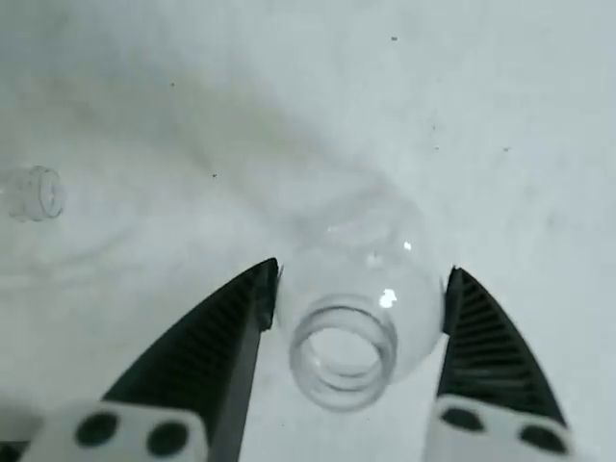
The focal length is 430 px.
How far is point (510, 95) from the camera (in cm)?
18.0
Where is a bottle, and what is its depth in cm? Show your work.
Pixel: (31, 192)
Edges: (32, 167), (32, 219)
Size in pixels = 219 - 167 = 52 px
Physical size: about 2.2 cm
Depth = focal length * physical size / size in pixels = 430 * 2.2 / 52 = 18.2 cm
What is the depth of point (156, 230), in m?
0.186
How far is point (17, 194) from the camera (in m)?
0.176
